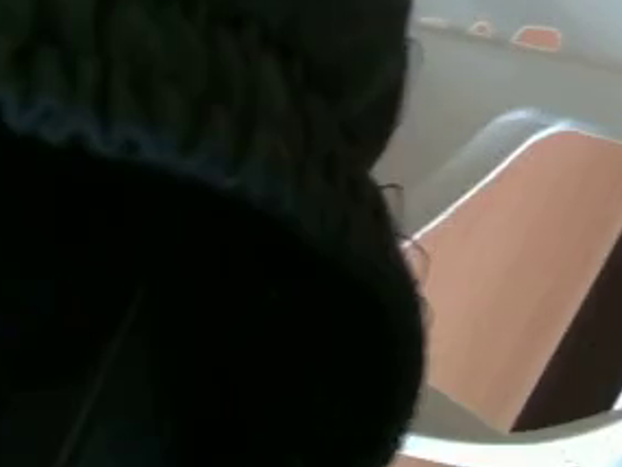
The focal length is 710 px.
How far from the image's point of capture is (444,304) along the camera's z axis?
0.68m

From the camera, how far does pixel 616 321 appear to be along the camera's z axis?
71.1cm

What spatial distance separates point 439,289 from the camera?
67.1 centimetres

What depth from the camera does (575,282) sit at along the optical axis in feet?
2.49

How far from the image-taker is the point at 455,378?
27.76 inches

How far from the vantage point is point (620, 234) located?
77.4 cm

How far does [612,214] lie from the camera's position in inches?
30.65

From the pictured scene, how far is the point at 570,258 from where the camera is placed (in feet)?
2.49
